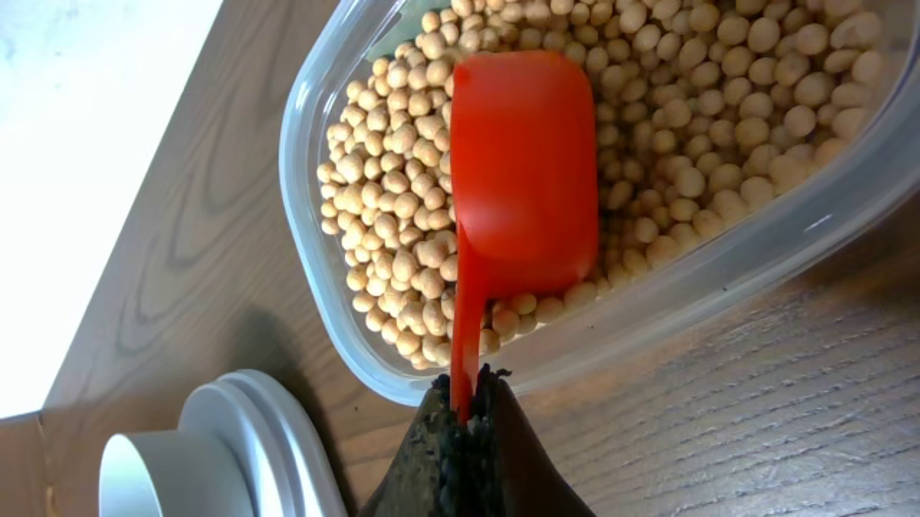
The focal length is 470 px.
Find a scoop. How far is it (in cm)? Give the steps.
Location: (522, 117)
Edges: (457, 236), (597, 236)
Span in the image = 597 - 457 = 140 px
True span ≈ 3.1 cm
Depth = focal length * true span / span in the image = 470 * 3.1 / 140 = 10.4 cm
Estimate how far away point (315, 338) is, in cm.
28.2
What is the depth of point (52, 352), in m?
0.686
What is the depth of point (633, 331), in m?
0.096
